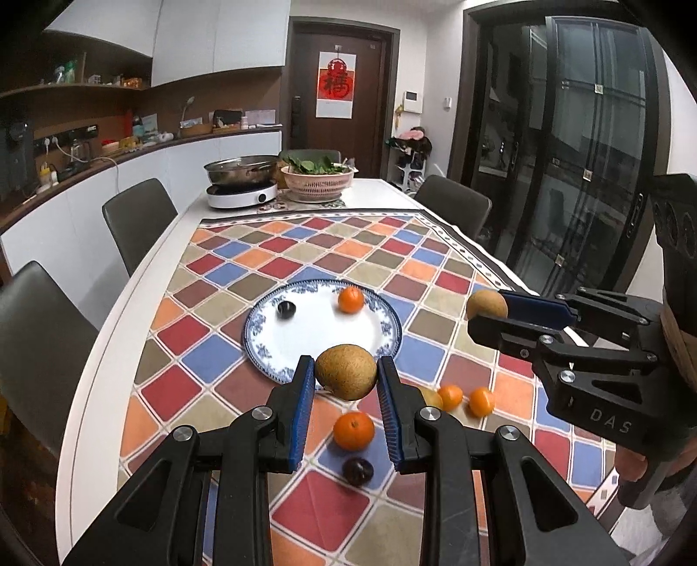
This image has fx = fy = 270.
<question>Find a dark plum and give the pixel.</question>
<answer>(286, 309)</answer>
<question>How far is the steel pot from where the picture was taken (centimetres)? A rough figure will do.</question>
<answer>74cm</answer>
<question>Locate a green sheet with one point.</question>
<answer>Can't see any green sheet</answer>
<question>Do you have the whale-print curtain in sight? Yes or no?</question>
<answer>No</answer>
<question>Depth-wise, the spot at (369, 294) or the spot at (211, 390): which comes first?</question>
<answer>The spot at (211, 390)</answer>
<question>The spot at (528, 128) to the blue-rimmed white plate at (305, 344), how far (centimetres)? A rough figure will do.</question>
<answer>174cm</answer>
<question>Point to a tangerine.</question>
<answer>(351, 299)</answer>
